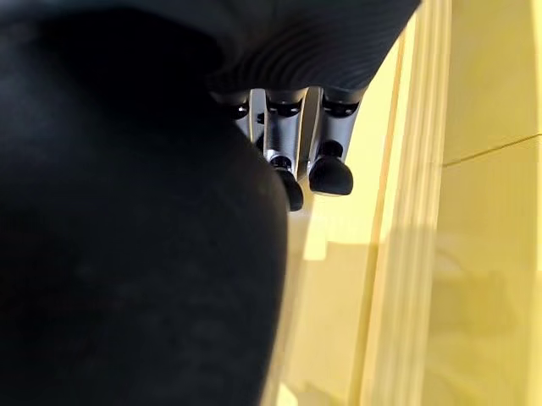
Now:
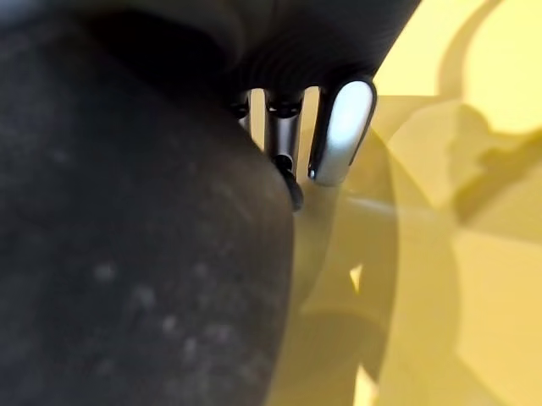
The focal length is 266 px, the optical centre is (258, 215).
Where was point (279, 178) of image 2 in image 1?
on the gripper
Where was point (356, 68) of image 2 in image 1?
on the gripper
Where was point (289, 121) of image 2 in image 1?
on the gripper
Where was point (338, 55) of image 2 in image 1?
on the gripper
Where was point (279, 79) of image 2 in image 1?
on the gripper
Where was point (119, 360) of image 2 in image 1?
on the gripper
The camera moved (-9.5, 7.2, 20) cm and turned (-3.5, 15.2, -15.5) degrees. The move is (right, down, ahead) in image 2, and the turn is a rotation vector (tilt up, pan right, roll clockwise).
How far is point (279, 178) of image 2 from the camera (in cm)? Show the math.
Same point in image 1: it moves with the camera, so can't triangulate
Depth by eye ≈ 7.1 cm
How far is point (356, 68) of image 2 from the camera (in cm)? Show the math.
Same point in image 1: it moves with the camera, so can't triangulate
Depth by eye ≈ 7.4 cm
